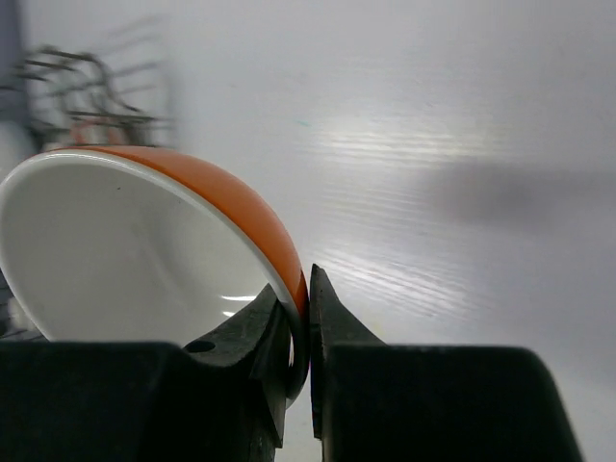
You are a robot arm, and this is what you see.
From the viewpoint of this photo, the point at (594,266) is 0.191 m away.
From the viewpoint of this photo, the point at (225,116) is 0.329 m away.
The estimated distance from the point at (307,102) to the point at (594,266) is 0.204 m.
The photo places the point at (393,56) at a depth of 0.233 m.
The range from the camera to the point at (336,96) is 0.261 m.
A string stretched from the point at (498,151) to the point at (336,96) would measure 0.112 m.
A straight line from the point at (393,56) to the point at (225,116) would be 0.159 m long.
